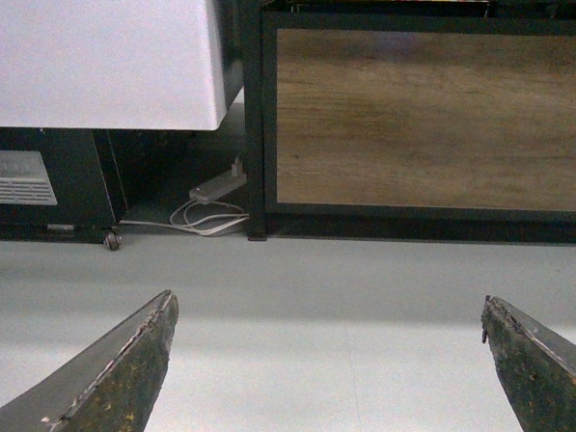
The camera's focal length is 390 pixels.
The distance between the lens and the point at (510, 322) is 8.6 centimetres.
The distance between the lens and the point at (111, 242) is 101.8 centimetres.
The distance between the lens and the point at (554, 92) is 80.7 centimetres.
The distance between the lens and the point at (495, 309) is 9.2 centimetres.
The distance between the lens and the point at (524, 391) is 8.2 centimetres.
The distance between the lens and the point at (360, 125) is 86.0 centimetres.
